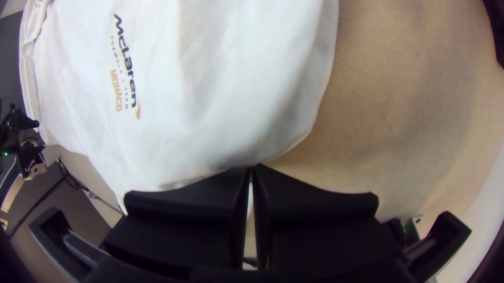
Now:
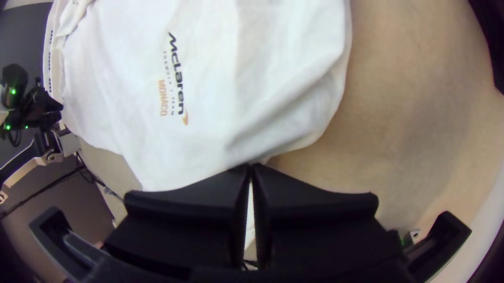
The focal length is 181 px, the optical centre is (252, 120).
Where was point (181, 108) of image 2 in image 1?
[134, 100]
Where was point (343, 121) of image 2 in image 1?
[333, 99]
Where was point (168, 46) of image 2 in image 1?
[115, 30]
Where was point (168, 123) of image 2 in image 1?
[123, 119]
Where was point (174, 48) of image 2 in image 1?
[120, 31]
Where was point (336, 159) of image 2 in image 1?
[327, 147]
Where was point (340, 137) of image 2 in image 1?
[330, 119]
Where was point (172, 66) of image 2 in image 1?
[120, 51]
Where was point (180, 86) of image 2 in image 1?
[131, 73]
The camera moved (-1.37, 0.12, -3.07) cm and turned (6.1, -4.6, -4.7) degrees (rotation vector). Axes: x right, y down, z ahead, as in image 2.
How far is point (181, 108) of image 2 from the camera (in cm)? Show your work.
In image 1: (134, 100)
Lens distortion: too large to triangulate
Depth ≈ 14.5 cm
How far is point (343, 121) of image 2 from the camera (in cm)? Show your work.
In image 1: (333, 99)
Lens distortion: too large to triangulate
Depth ≈ 11.9 cm
